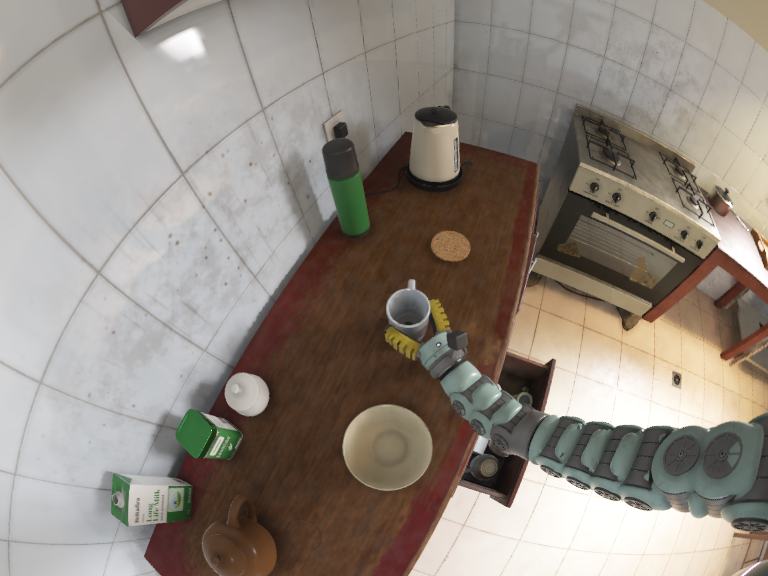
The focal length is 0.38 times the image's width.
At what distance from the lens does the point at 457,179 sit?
2.706 feet

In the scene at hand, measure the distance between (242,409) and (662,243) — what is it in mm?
1638

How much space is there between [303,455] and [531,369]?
70.2cm

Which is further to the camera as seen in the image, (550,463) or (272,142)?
(272,142)

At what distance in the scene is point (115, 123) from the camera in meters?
0.218

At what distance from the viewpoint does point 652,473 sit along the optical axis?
0.150 meters

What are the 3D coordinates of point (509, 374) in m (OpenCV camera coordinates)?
(0.428, 0.295, 0.896)

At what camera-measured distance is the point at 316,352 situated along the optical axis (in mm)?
598

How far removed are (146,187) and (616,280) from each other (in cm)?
181.5

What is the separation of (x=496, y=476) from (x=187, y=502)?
85.3 cm

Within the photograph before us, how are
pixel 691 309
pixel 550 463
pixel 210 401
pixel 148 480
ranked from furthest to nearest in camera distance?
pixel 691 309 > pixel 210 401 > pixel 148 480 > pixel 550 463

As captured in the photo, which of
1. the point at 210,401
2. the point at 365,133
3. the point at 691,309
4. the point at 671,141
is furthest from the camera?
the point at 691,309

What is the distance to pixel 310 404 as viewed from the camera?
0.539 metres

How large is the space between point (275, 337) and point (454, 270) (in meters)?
0.446

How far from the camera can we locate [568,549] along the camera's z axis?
0.783 m

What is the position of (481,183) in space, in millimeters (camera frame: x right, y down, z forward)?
(307, -329, 836)

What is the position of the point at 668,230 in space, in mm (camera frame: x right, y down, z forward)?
(1235, -250, 807)

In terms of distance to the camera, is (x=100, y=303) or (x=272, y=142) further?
(x=272, y=142)

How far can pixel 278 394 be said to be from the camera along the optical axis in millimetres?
553

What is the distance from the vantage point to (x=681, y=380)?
42.84 inches

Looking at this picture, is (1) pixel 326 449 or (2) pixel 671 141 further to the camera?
(2) pixel 671 141

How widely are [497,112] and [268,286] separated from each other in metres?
1.603

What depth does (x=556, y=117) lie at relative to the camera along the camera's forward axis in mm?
1247
